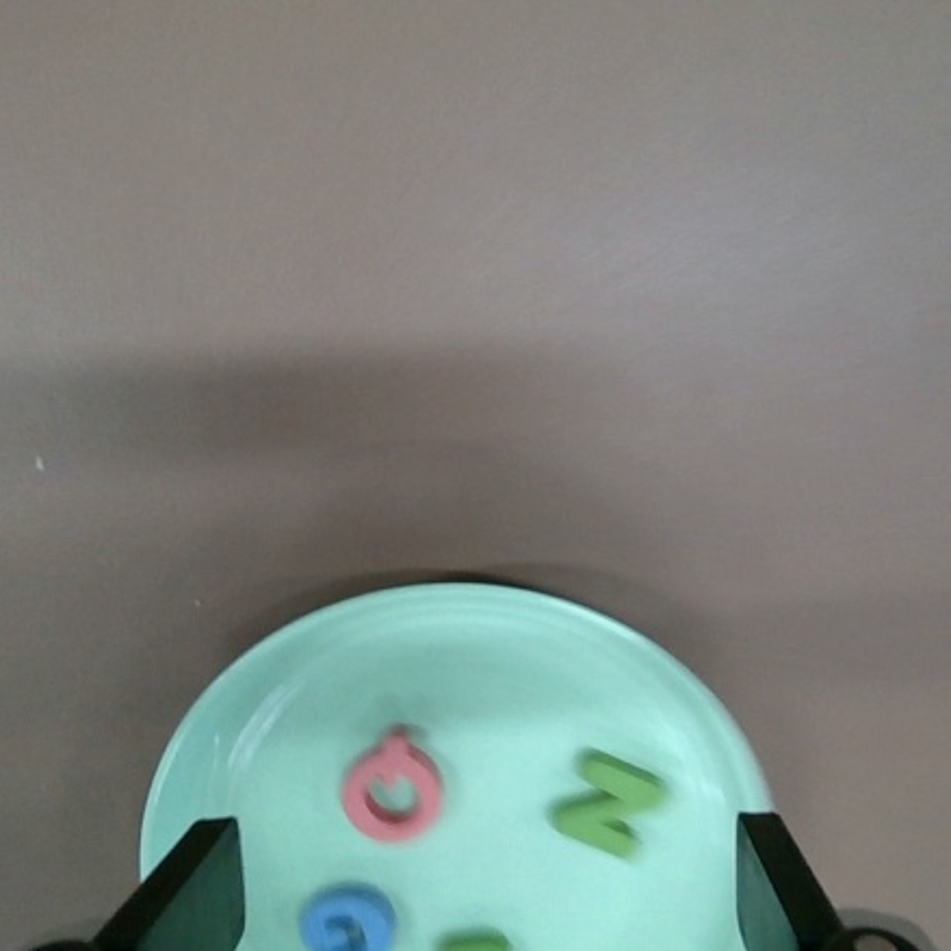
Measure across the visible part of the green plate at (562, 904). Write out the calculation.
True span ~ 18.7 cm
Edges: (146, 811), (739, 811)
Span in the image = 739 - 146 = 593 px
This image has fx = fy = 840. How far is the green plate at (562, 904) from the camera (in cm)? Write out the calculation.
Distance from the camera = focal length * true span / span in the image = 840 * 18.7 / 593 = 26.5 cm
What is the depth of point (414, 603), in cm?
25.3
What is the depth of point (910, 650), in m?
0.276
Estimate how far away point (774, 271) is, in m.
0.250
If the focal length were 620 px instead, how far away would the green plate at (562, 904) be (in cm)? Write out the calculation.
Distance from the camera = focal length * true span / span in the image = 620 * 18.7 / 593 = 19.6 cm
